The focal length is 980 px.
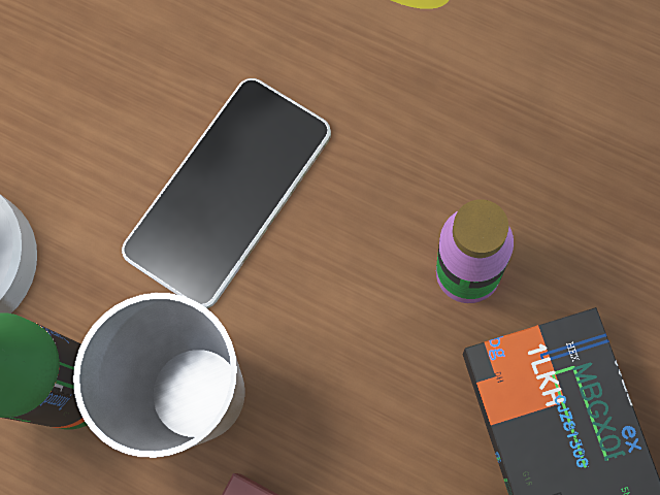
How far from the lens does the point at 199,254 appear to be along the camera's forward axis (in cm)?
64.9

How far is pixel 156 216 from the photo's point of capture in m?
0.657

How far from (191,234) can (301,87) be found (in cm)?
12.8

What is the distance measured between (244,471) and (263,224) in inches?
6.28

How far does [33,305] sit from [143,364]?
100mm

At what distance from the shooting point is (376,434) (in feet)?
2.033

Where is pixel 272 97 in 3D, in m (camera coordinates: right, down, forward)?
(-0.039, -0.102, 0.672)

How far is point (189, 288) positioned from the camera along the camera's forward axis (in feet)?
2.112

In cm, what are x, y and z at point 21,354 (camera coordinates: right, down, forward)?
(-15.8, 5.4, 50.8)

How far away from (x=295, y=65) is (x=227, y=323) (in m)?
0.186

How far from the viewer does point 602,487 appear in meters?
0.572

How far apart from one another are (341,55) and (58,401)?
301 millimetres

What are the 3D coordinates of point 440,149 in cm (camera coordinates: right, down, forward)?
(7.5, -6.7, 66.2)

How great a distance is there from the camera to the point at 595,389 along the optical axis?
23.06 inches

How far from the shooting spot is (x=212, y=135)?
26.31 inches

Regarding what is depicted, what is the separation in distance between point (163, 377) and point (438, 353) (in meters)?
0.177

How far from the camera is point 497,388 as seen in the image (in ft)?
1.937

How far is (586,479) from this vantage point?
574 millimetres
